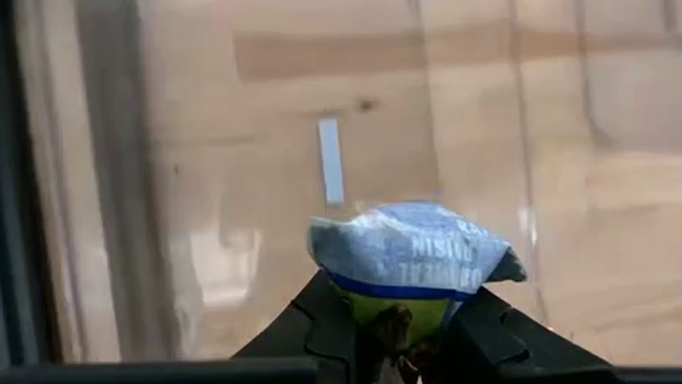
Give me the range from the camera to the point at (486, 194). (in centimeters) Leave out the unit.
26
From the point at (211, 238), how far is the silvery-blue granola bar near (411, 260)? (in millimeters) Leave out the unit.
193
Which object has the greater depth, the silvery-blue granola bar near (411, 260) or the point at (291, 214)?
point at (291, 214)
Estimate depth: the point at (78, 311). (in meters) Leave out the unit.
0.24
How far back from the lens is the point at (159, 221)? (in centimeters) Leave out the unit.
25
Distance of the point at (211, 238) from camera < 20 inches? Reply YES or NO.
YES
